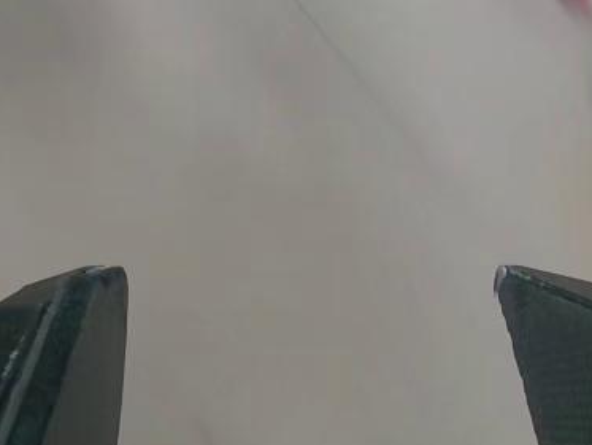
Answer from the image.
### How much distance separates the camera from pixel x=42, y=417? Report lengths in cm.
6

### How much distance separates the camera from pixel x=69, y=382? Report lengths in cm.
7

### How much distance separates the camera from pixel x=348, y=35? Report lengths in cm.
32

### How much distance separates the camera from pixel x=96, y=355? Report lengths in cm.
8

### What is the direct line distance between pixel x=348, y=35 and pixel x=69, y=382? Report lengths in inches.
11

